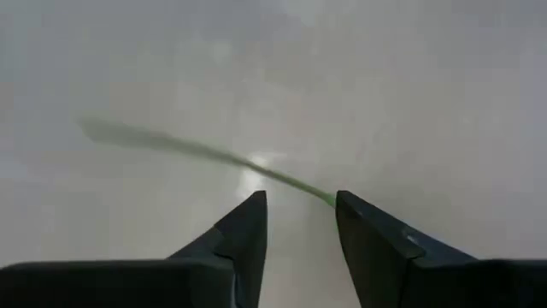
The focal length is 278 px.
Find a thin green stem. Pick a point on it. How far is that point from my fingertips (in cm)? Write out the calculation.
Where the fingertips would meet: at (301, 205), depth ≈ 11.0 cm
Thin green stem: at (282, 178), depth ≈ 18.6 cm
Ahead = object depth − fingertip depth = 18.6 − 11.0 = 7.6 cm
Right of the fingertips ≈ -0.6 cm
Down from the fingertips ≈ -0.4 cm
Total distance = √(ahead² + right² + down²) = √(7.6² + (-0.6)² + (-0.4)²) = 7.6 cm
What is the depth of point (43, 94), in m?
0.208
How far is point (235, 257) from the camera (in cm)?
6.0
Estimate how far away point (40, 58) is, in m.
0.213
